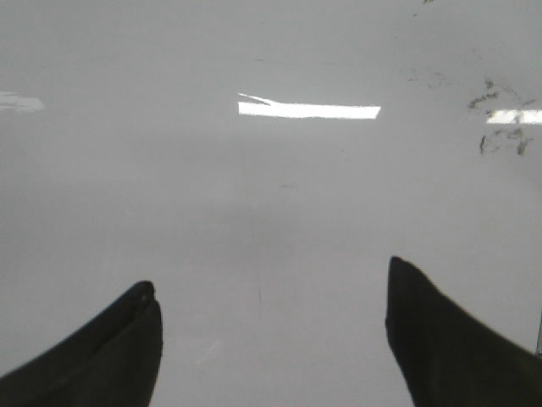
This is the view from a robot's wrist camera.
- Find the difference in distance from the camera, the spot at pixel (58,81) versus the spot at pixel (31,379). [m] Number only.
= 0.265
- Report the depth value at the spot at pixel (532,248). [m] Number only.
= 0.348
- How far does the spot at pixel (351,17) lie from the point of view of this shot (m)? Number only.
= 0.324
- Depth of the spot at pixel (64,227) from the viewer (m)? Number only.
= 0.347
- What is the distance between the camera and the spot at pixel (291,111) (m)? Number only.
= 0.333
- Say the depth of the spot at pixel (216,190). [m] Number only.
= 0.341
